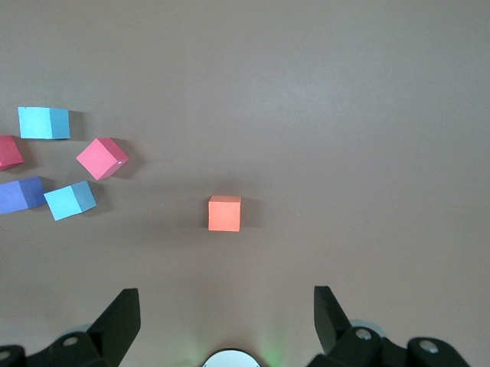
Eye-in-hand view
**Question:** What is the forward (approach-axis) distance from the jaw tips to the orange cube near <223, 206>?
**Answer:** Estimated 42.3 cm.

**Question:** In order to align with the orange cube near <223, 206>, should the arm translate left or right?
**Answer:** Looks like left.

